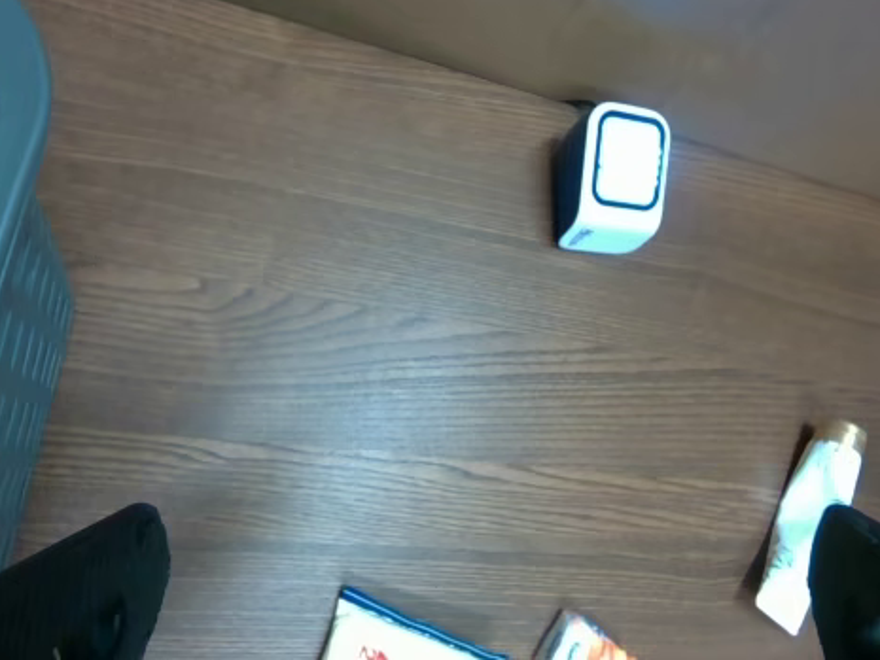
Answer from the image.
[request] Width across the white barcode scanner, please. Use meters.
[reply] about 0.103 m
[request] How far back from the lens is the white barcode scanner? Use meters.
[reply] about 0.554 m
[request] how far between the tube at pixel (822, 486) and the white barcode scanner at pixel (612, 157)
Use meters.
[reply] about 0.400 m
